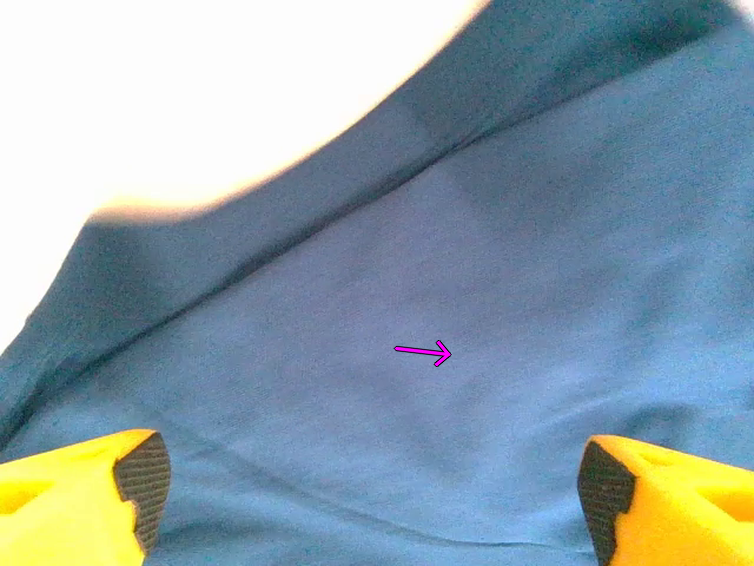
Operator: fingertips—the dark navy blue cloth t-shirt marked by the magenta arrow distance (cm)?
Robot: 7.4
